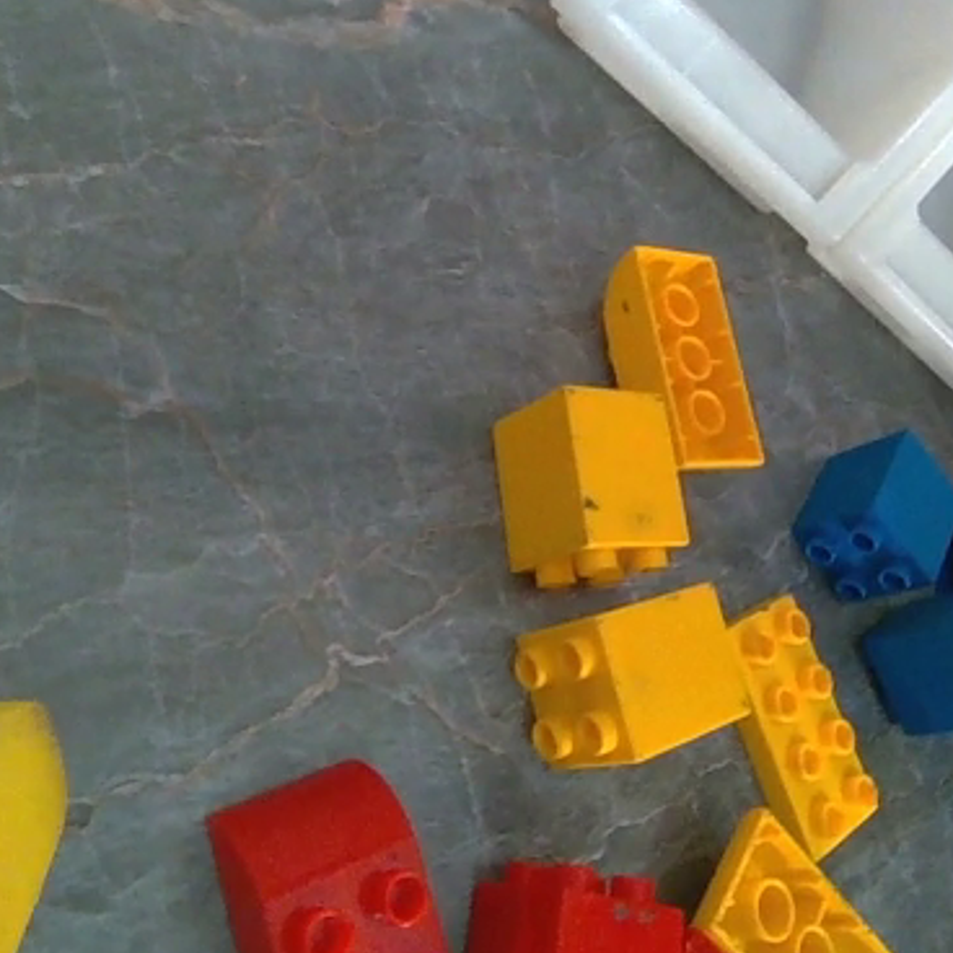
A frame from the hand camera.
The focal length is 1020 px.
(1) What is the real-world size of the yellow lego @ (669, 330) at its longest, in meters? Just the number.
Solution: 0.063
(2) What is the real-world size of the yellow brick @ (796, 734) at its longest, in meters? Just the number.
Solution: 0.062
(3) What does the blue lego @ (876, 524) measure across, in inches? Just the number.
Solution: 2.0
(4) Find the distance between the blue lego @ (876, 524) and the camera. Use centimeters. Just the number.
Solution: 29.6
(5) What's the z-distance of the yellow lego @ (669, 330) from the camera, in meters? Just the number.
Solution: 0.287
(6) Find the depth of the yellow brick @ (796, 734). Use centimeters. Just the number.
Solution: 27.5
